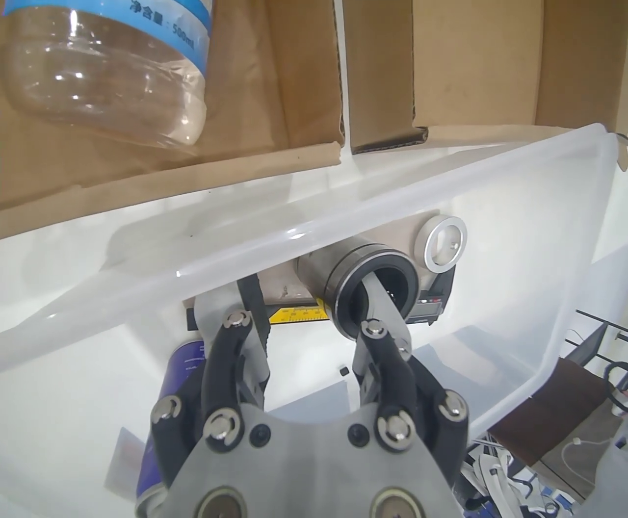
The distance from the camera to the metal cylinder at pixel (314, 262) comes out to 13.0cm.
The straight-line distance between the blue can at pixel (182, 365) and the spot at (501, 397) is 24.4cm.
The estimated depth of the blue can at pixel (182, 365) from the camera is 14.5cm.
